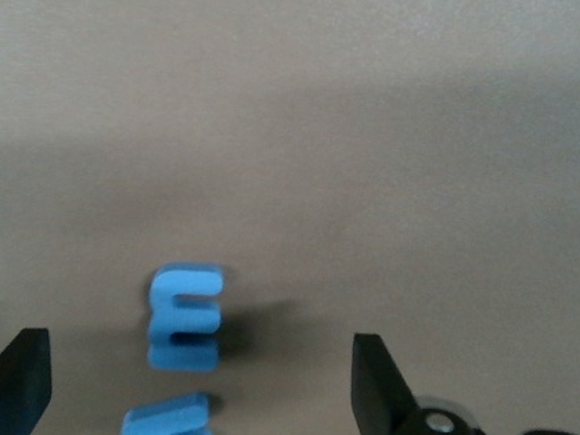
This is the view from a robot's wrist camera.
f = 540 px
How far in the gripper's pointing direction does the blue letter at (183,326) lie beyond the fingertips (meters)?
0.017 meters
